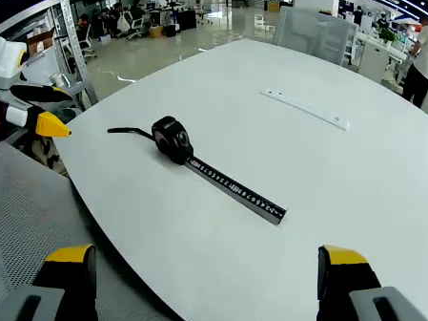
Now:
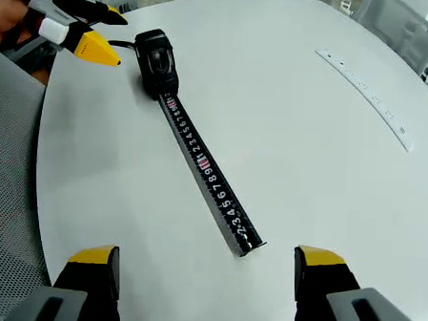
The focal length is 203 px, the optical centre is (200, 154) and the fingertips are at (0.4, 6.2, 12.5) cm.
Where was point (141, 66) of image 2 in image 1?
[161, 144]
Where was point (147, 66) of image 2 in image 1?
[173, 144]
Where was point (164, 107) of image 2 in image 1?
[191, 167]
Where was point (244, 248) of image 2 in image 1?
[279, 217]
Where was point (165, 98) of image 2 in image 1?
[188, 161]
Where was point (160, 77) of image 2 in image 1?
[182, 149]
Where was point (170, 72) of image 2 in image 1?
[187, 144]
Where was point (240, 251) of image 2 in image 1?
[278, 220]
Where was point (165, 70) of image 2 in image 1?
[185, 143]
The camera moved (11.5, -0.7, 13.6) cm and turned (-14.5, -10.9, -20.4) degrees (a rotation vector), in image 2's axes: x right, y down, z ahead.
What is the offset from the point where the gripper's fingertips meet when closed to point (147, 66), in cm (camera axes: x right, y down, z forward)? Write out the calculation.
Match in image 1: (173, 144)
Lens distortion: significant, but it mostly cancels in the depth
Without the rotation = (173, 144) rotated by (14.5, 10.9, 20.4) degrees = (226, 89)
Disparity in x = 226 - 147 = 79 px
Pixels from centre = 226 - 200 = 26 px
Depth = (focal length * move right - pixels from centre * move ahead) / disparity = (203 * 11.5 - 26 * 13.6) / 79 = (2334.5 - 353.6) / 79 = 1980.9 / 79 = 25.1 cm
Right of the camera ≈ -7.3 cm
Down from the camera ≈ -11.9 cm
From the fingertips = (right, down, depth) - fingertips = (-7.3, -11.9, 25.1) - (0.4, 6.2, 12.5) = (-7.7, -18.1, 12.6) cm
Between the fingers? no
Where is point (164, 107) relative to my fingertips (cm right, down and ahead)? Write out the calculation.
Match in image 1: (191, 167)
Lens distortion: small
Without the rotation = (191, 167) rotated by (14.5, 10.9, 20.4) degrees = (235, 119)
Disparity in x = 235 - 164 = 71 px
Pixels from centre = 235 - 200 = 35 px
Depth = (focal length * move right - pixels from centre * move ahead) / disparity = (203 * 11.5 - 35 * 13.6) / 71 = (2334.5 - 476) / 71 = 1858.5 / 71 = 26.2 cm
Right of the camera ≈ -4.8 cm
Down from the camera ≈ -6.2 cm
From the fingertips = (right, down, depth) - fingertips = (-4.8, -6.2, 26.2) - (0.4, 6.2, 12.5) = (-5.2, -12.4, 13.7) cm
Between the fingers? no
